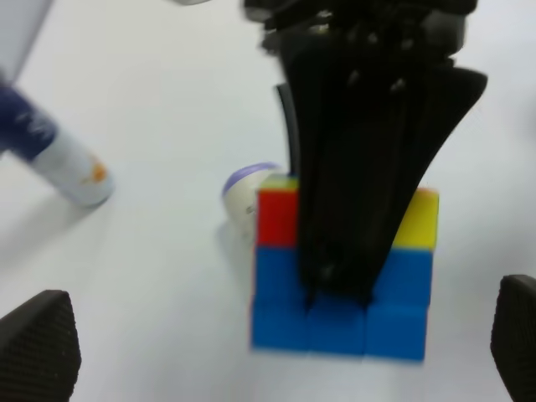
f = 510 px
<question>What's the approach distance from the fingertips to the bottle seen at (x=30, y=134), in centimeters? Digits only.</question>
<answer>26.3</answer>
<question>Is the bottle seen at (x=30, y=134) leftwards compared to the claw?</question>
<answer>Yes.</answer>
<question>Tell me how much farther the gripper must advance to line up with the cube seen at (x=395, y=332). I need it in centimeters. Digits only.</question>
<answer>3.2</answer>
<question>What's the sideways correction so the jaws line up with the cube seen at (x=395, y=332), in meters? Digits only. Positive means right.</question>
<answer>0.036</answer>
